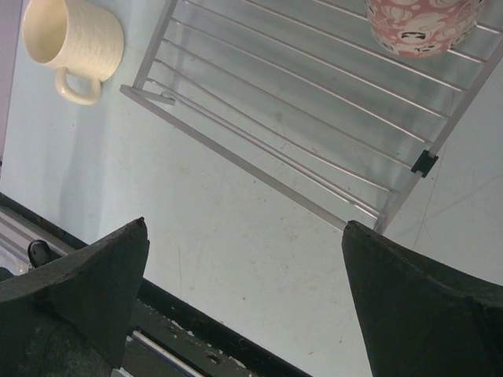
The cream mug at (72, 31) never gets reached by a sideways scan starting at the image centre if the scan goes which way, right or left?
1) right
2) left
-> 1)
Suppose a person claims the cream mug at (72, 31) is farther from the lens than the speckled pink mug at (420, 27). Is that person wrong or right?
1) right
2) wrong
-> 1)
Rotate the picture so its left edge becomes the top. Is the speckled pink mug at (420, 27) now above or below the cream mug at (72, 31)?
1) above
2) below
-> 2)
If the photo were flipped horizontally, which side would the speckled pink mug at (420, 27) be on, left or right?
1) right
2) left
-> 2)
